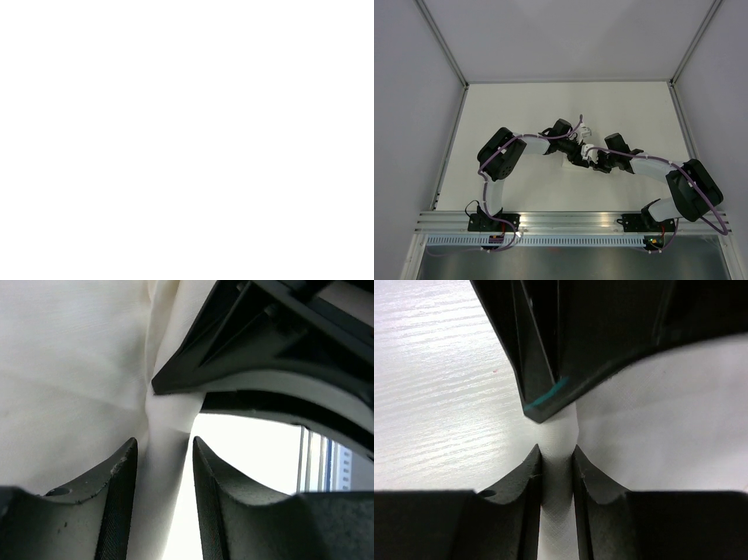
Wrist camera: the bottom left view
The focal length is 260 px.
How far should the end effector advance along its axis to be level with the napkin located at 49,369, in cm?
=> about 1.9 cm
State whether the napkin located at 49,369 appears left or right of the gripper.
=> left
